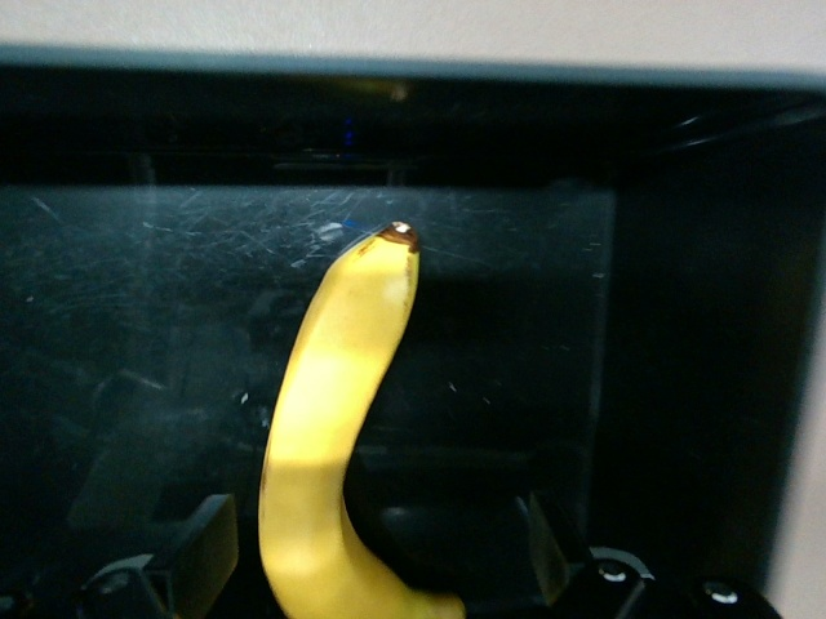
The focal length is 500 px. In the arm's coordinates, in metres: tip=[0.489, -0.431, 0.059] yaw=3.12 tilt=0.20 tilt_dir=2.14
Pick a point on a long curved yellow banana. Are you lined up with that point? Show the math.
Long curved yellow banana: pixel (325, 453)
Spot straight below the gripper: (378, 418)
Gap right in the image ~ -0.020 m
Gap up in the image ~ 0.004 m
Image right, in the arm's axes = (cos(yaw), sin(yaw)) = (cos(3.12), sin(3.12)) = (-1.000, 0.022)
Image up, in the arm's axes = (-sin(yaw), cos(yaw)) = (-0.022, -1.000)
Move = gap right * image right + gap up * image up = -0.020 * (-1.000, 0.022) + 0.004 * (-0.022, -1.000) = (0.020, -0.004) m
Goal = tip + move = (0.489, -0.431) + (0.020, -0.004) = (0.509, -0.435) m
Length of the move = sqrt(0.020**2 + (-0.004)**2) = 0.02040 m
Lined up (within 0.02 m)? 0.02040 >= 0.02, so no
